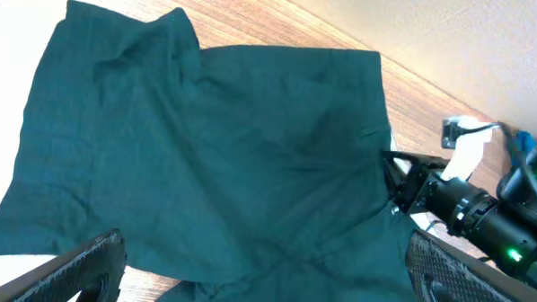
Do you know how far the fingertips are from the dark fabric seen at (205, 149)?
(1) 1043 millimeters (2) 525 millimeters (3) 265 millimeters
Answer: (3)
